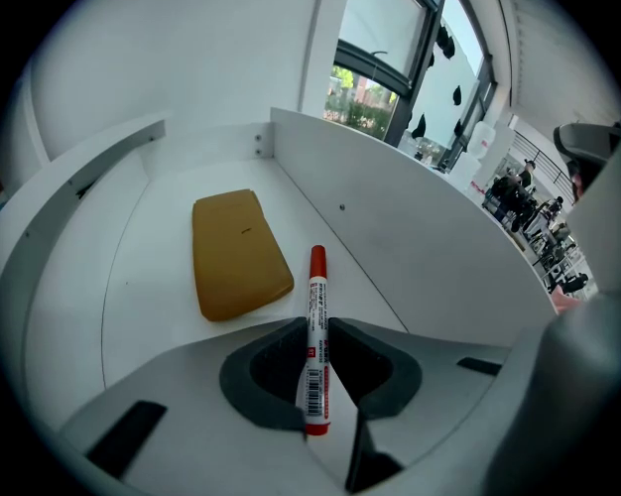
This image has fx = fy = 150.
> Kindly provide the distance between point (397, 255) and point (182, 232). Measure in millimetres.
222
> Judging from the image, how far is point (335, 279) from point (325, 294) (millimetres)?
25
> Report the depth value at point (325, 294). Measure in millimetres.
123
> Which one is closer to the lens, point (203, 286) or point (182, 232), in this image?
point (203, 286)
